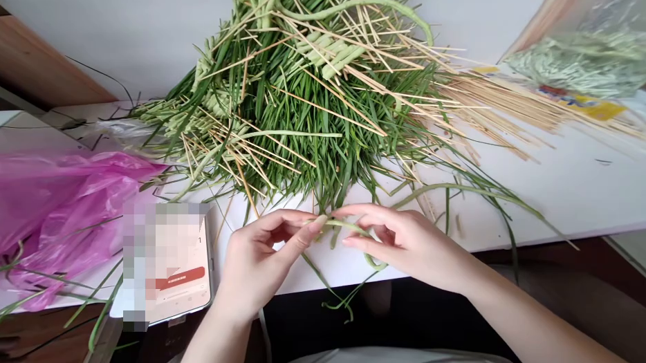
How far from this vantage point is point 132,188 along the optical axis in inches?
13.93

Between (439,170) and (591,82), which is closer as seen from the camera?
(439,170)

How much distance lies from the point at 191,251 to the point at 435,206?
1.117ft

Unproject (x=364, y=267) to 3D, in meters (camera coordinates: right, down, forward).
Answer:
(0.051, 0.137, 0.283)

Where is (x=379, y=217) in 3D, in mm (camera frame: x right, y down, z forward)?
(56, 46, 218)

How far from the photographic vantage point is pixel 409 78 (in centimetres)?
33.9

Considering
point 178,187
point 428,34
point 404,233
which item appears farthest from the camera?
point 178,187

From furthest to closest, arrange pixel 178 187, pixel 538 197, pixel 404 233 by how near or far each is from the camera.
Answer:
pixel 178 187 → pixel 538 197 → pixel 404 233

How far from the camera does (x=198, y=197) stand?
36.9cm

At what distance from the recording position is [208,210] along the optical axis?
34.9cm

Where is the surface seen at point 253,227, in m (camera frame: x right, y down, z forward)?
(-0.063, 0.055, 0.213)

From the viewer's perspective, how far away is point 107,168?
1.218 ft

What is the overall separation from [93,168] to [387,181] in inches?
17.84

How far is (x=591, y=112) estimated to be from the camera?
39.0 centimetres

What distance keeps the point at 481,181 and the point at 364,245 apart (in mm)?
254

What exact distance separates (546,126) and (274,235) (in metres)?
0.55

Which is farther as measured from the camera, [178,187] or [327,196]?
[178,187]

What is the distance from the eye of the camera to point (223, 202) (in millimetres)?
358

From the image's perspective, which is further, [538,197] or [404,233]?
[538,197]

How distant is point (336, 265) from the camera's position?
0.29 meters

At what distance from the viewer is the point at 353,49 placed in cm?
25.8

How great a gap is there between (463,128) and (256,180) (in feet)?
1.34

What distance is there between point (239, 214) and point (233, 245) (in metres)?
0.15
